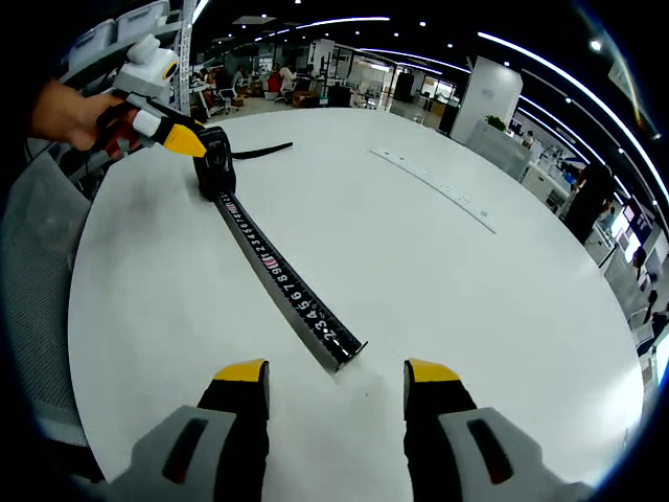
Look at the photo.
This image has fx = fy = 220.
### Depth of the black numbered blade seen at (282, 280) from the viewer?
0.171 m

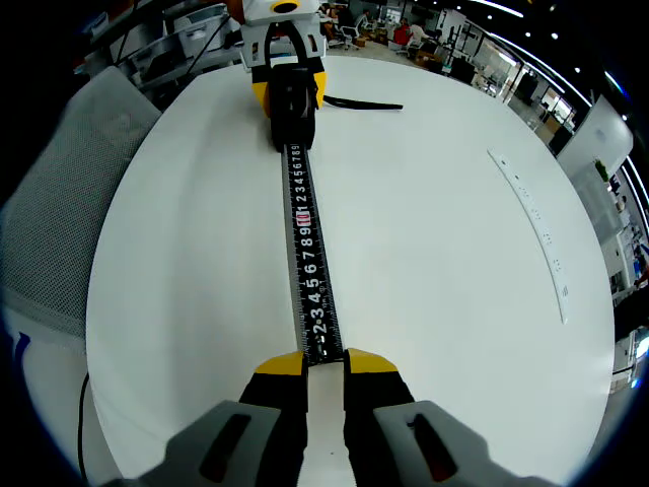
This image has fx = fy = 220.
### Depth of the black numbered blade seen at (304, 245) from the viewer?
0.150 m

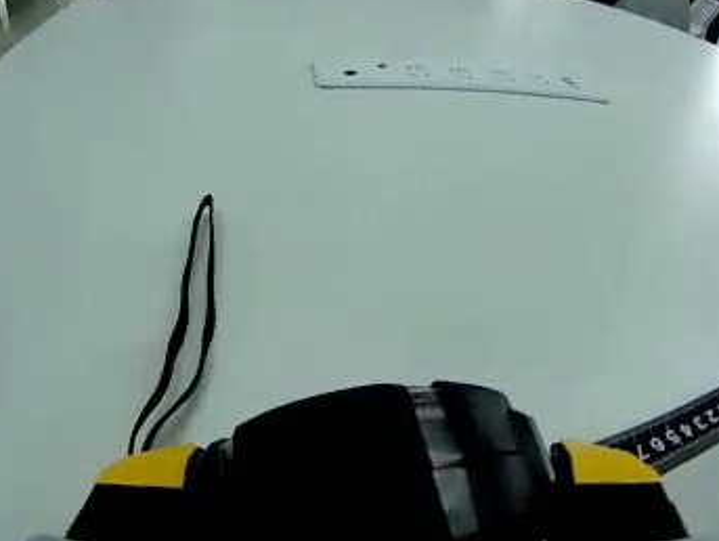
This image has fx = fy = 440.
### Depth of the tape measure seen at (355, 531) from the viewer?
0.063 m

